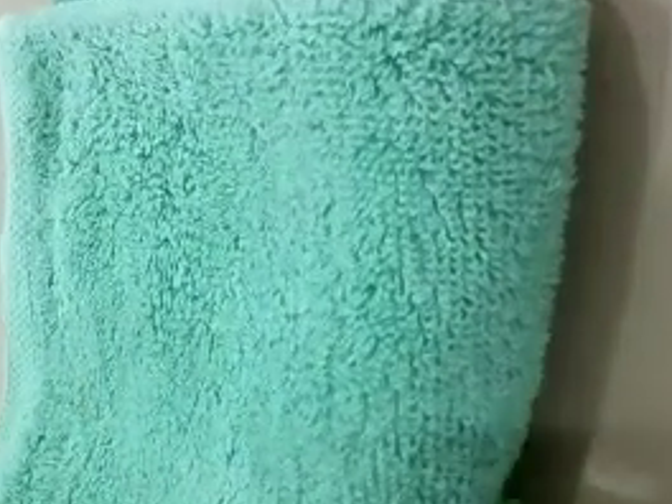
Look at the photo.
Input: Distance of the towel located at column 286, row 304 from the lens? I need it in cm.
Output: 14.0cm
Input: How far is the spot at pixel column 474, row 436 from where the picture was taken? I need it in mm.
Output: 127mm
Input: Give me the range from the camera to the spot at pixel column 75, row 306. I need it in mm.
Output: 210mm
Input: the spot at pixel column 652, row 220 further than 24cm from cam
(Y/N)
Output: N
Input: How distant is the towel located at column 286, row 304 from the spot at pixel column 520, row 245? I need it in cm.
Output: 3.9cm
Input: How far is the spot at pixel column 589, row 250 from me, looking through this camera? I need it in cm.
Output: 13.1cm
